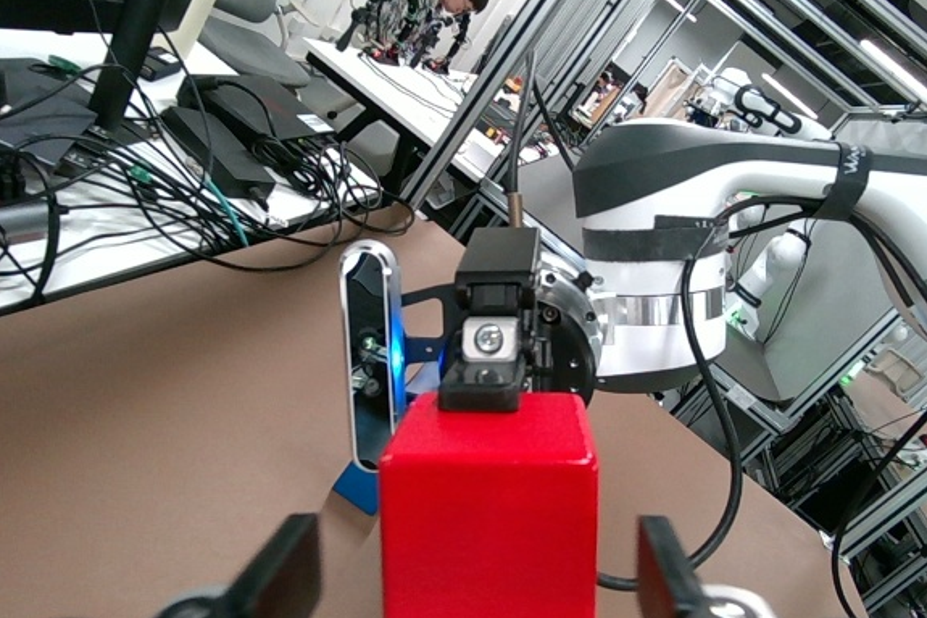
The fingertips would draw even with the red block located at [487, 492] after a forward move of 0.030 m.
